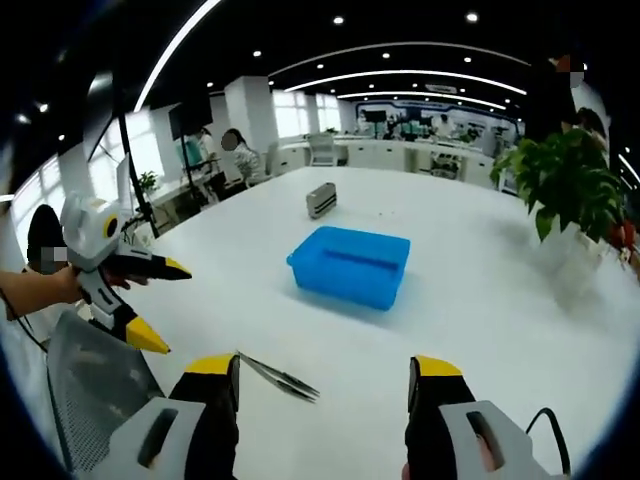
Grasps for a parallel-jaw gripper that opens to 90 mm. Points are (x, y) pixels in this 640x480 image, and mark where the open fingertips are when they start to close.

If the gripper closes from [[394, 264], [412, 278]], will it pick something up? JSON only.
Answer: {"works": false, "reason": "off_balance"}

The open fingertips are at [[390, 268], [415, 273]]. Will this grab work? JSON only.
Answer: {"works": true}

